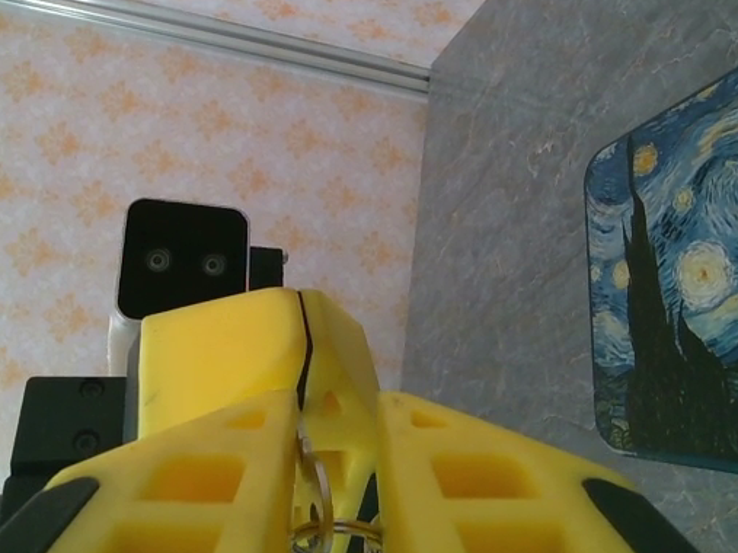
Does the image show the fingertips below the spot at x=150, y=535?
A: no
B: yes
A
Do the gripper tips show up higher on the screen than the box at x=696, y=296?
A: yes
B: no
B
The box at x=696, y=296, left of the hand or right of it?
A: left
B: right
B
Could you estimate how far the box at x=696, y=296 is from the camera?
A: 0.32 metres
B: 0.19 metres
B
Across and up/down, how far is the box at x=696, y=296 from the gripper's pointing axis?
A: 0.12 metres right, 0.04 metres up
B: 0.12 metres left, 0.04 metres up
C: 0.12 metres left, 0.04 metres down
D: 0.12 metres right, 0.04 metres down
D
